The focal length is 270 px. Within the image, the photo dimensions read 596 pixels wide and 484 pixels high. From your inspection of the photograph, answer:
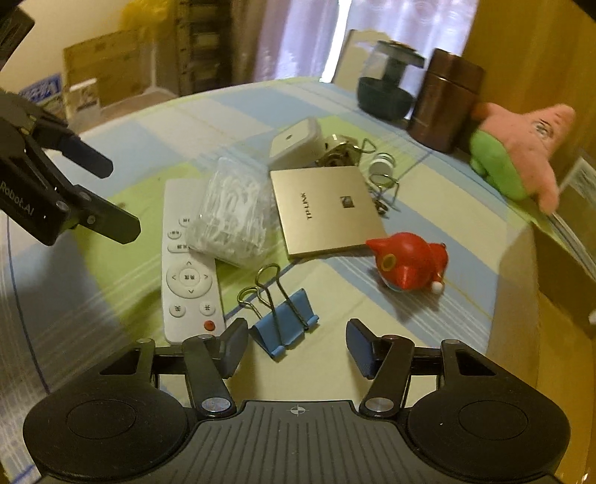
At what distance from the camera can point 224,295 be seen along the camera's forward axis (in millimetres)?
177

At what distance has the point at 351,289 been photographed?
198mm

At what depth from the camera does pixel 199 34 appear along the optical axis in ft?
4.772

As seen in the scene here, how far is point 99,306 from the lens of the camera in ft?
0.489

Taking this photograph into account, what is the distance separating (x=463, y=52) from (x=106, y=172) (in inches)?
24.80

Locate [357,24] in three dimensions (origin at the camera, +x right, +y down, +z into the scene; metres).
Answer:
(0.325, -1.249, 1.080)

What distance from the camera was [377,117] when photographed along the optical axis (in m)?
0.494

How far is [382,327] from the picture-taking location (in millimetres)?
180

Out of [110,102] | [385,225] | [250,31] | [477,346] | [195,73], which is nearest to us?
[477,346]

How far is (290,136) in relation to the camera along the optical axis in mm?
270

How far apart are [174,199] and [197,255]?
0.061 m

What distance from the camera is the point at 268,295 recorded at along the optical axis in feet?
0.597

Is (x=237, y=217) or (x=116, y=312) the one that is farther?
(x=237, y=217)

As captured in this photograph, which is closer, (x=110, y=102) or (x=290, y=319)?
(x=290, y=319)

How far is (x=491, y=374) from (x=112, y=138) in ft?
1.379

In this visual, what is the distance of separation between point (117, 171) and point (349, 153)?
0.825ft

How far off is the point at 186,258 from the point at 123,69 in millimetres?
1491

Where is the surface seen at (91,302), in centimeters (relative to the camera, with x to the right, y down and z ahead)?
(-13.9, 3.0, 14.9)

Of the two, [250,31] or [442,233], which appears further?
[250,31]

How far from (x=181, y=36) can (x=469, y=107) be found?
194.2cm

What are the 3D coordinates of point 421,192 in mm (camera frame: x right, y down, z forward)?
(157, -81, 318)

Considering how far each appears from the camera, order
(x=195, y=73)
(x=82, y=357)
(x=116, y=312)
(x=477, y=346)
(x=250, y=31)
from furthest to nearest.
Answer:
(x=195, y=73)
(x=250, y=31)
(x=477, y=346)
(x=116, y=312)
(x=82, y=357)

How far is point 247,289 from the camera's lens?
182 mm
